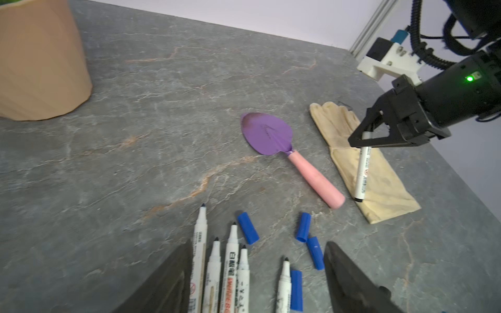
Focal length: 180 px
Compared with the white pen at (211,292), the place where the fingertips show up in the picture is higher.
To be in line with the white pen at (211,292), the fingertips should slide 3.9 cm to the left.
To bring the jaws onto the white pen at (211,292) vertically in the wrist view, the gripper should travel 9.9 cm down.
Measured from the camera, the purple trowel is 28.5 cm away.
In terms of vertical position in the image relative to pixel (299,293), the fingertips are further up.
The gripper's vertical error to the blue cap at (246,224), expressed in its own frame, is 7.9 cm down.
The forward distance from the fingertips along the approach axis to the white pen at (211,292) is 3.4 cm.
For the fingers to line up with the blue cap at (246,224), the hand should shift 0.7 cm to the left.
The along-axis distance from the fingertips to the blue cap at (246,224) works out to 9.4 cm.
